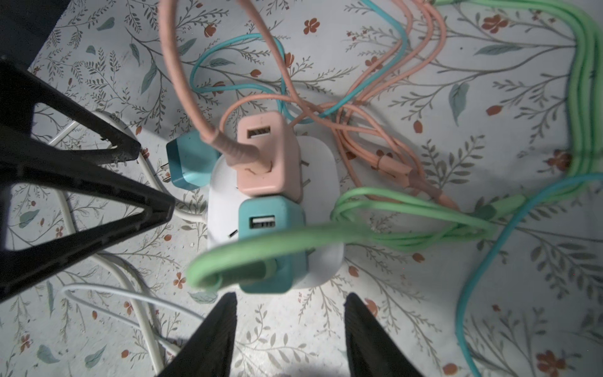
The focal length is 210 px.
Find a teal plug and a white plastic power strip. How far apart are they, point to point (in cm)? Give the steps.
Teal plug: at (193, 157), depth: about 17.6 cm
White plastic power strip: at (319, 169), depth: about 14.4 cm
Difference across the image: about 10.0 cm
Depth difference = 17.6 - 14.4 = 3.2 cm
Straight-line distance = sqrt(difference across the image^2 + depth difference^2) = sqrt(10.0^2 + 3.2^2) = 10.5 cm
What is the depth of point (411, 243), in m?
0.14
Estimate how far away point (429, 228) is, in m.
0.15
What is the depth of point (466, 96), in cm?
15.8
